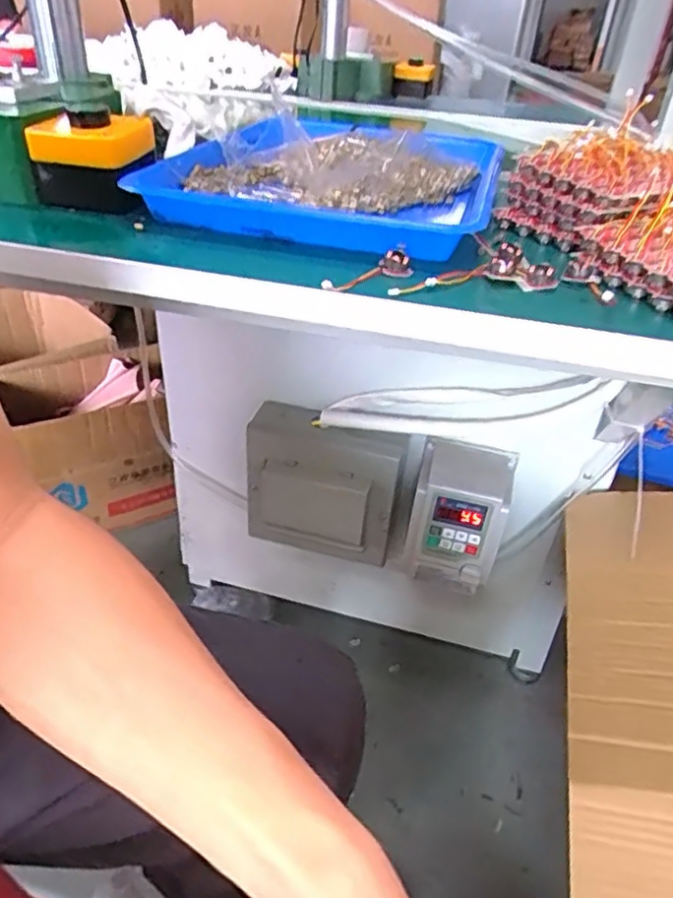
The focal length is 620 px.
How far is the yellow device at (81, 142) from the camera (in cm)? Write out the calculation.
Edge pixels: (25, 141), (155, 143)
True span ≈ 9.5 cm
Apparent span = √((155 − 25)² + (143 − 141)²) = 130 px
Distance from the camera = focal length × true span ÷ apparent span = 620 × 9.5 ÷ 130 = 45.3 cm
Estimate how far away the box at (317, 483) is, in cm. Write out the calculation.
Edge pixels: (246, 465), (395, 500)
True span ≈ 19.7 cm
Apparent span = √((395 − 246)² + (500 − 465)²) = 153 px
Distance from the camera = focal length × true span ÷ apparent span = 620 × 19.7 ÷ 153 = 79.8 cm
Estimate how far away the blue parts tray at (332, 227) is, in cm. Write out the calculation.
Edge pixels: (124, 176), (490, 223)
True span ≈ 31.6 cm
Apparent span = √((490 − 124)² + (223 − 176)²) = 369 px
Distance from the camera = focal length × true span ÷ apparent span = 620 × 31.6 ÷ 369 = 53.1 cm
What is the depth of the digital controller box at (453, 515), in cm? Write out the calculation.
Edge pixels: (475, 444), (446, 580)
True span ≈ 17.1 cm
Apparent span = √((475 − 446)² + (580 − 444)²) = 139 px
Distance from the camera = focal length × true span ÷ apparent span = 620 × 17.1 ÷ 139 = 76.3 cm
